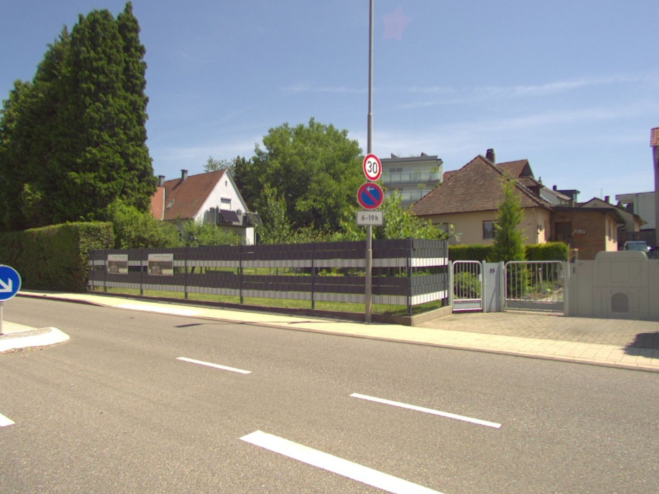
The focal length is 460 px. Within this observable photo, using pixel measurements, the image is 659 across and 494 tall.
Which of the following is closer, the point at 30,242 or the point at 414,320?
the point at 414,320

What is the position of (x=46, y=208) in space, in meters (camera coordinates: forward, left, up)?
(21.84, 14.15, 1.91)

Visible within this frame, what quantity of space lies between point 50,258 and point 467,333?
18010 millimetres

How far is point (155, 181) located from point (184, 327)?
15.6m

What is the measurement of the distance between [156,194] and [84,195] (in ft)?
13.2

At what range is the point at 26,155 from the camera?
75.6 ft

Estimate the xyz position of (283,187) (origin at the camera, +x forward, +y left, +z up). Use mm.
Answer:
(45816, 4610, 5767)

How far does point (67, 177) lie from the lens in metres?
21.0

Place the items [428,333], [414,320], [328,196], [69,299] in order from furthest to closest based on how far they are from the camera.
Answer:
[328,196], [69,299], [414,320], [428,333]

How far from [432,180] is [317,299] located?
169ft

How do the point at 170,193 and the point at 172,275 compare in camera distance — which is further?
the point at 170,193

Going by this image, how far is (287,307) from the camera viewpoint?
12.0m

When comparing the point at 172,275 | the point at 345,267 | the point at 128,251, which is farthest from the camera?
the point at 128,251

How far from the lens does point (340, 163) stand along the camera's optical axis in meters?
50.5

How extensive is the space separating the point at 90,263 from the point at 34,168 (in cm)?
864

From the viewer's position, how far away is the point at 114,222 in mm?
20345

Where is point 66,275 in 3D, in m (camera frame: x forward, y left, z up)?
(18.59, 11.15, -1.19)

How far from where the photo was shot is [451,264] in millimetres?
12040

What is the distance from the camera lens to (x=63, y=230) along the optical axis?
1846cm

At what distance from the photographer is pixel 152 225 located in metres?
19.7

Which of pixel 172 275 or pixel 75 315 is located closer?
pixel 75 315

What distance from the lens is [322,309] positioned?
11866mm

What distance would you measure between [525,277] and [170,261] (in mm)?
10924
